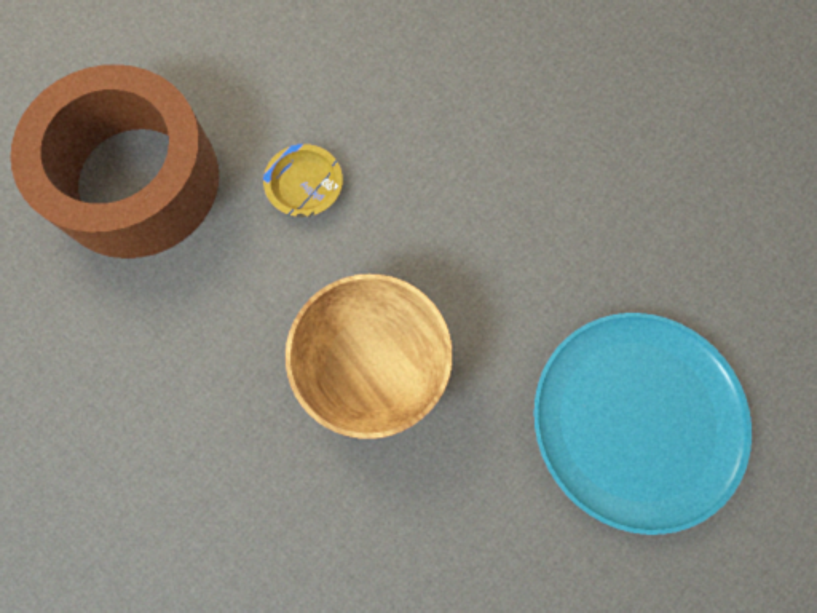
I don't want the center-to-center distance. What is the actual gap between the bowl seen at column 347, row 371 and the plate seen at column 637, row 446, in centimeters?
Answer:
6.1cm.
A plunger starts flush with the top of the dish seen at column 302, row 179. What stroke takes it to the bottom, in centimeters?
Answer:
0.7cm.
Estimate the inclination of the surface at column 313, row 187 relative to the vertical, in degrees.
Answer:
90°.
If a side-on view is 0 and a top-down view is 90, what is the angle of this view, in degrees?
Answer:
76°.
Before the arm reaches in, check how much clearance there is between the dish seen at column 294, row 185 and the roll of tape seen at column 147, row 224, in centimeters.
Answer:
3.2cm.
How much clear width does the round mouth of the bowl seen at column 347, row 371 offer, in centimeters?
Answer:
8.8cm.
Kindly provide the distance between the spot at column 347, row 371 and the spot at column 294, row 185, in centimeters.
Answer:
13.1cm.
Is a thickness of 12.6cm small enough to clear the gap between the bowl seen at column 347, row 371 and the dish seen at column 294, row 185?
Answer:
Nope.
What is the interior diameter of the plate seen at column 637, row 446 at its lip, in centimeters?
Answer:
12.8cm.
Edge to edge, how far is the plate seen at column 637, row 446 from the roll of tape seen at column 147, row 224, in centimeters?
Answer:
24.0cm.
